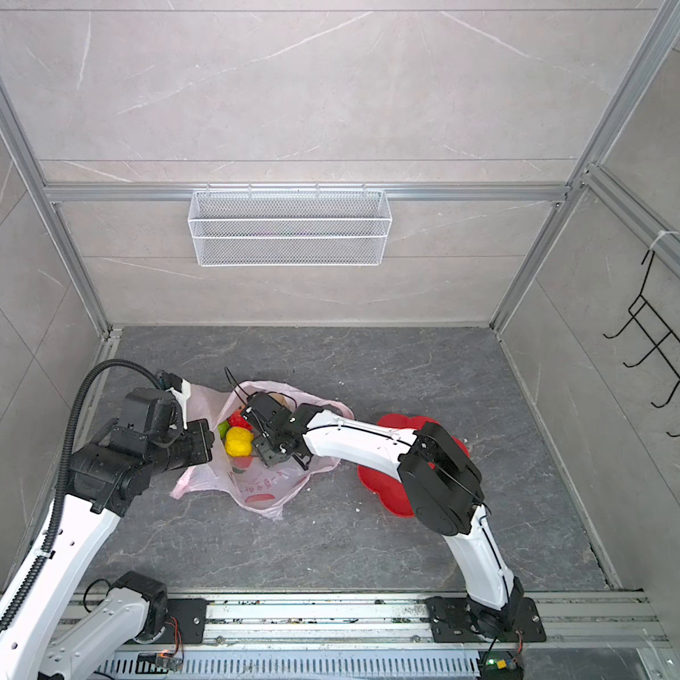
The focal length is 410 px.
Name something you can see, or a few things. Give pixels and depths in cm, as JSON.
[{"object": "aluminium base rail", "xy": [182, 627], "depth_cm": 74.2}]
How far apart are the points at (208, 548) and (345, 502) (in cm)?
30.2
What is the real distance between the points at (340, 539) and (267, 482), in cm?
18.8
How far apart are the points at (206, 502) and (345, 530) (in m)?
0.303
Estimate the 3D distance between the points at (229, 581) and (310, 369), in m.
0.553
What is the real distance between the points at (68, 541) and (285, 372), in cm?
74.8
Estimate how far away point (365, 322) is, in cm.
127.5
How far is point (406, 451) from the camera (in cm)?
54.7
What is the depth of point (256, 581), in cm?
79.9
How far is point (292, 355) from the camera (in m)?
1.163
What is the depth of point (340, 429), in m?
0.631
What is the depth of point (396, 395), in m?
1.076
